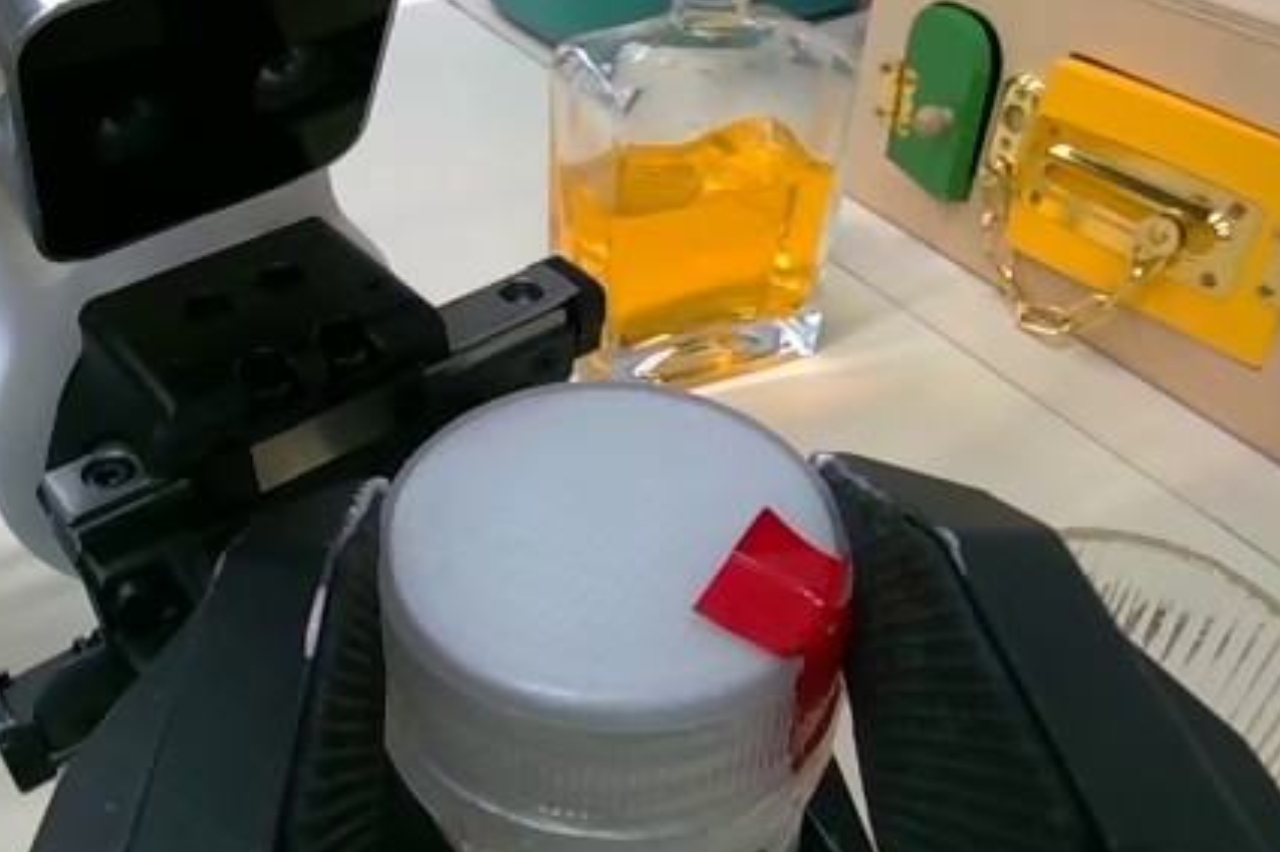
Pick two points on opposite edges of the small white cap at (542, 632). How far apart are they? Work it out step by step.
Actual span ≈ 2.7 cm
Endpoints: (383, 622), (753, 646)
Span in pixels = √((753 − 383)² + (646 − 622)²) = 371 px
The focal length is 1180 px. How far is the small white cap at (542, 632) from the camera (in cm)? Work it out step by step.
Depth = focal length × actual span ÷ span in pixels = 1180 × 2.7 ÷ 371 = 8.6 cm
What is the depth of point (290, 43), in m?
0.117
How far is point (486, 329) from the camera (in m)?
0.152
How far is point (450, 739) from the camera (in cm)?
8.9
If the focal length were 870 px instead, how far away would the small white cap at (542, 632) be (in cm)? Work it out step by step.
Depth = focal length × actual span ÷ span in pixels = 870 × 2.7 ÷ 371 = 6.3 cm
